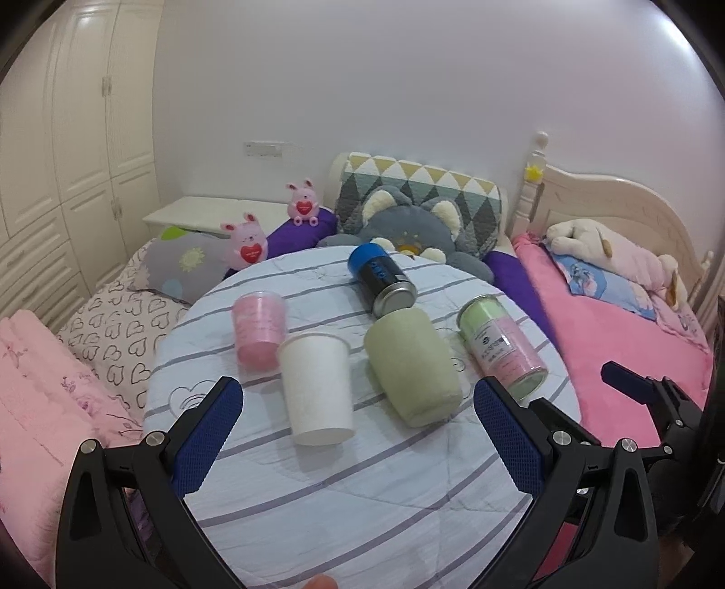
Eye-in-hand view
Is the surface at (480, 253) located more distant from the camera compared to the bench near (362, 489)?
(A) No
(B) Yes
B
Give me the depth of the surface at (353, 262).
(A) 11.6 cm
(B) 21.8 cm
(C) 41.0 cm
C
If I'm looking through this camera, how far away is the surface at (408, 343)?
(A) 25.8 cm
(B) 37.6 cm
A
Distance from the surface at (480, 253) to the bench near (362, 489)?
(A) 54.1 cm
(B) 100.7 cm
B
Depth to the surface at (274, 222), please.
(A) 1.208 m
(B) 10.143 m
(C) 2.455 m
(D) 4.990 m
A
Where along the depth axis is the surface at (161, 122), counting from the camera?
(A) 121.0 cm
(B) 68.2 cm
A
